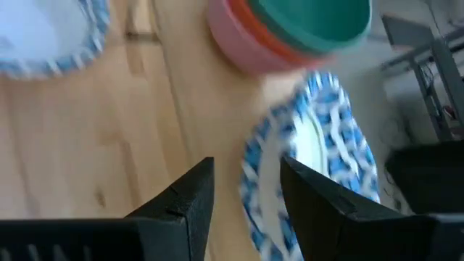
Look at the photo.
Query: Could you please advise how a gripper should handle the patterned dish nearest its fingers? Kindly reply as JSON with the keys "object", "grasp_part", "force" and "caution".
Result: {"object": "blue-and-white patterned dish", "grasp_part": "rim", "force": "gentle", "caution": "It may be breakable, so keep it level and avoid knocking the nearby bowls."}
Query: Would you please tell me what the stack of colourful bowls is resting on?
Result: The stack of bowls is resting on a light wooden surface.
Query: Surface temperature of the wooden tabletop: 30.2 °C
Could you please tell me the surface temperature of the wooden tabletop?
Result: The surface temperature of the wooden tabletop is 30.2 °C.
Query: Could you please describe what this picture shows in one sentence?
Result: A blurry view past two dark gripper fingers shows blue-and-white patterned dishes and a stack of colourful bowls, one green and one pink, on a light wooden surface.
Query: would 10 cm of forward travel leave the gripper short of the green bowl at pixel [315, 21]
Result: Yes.
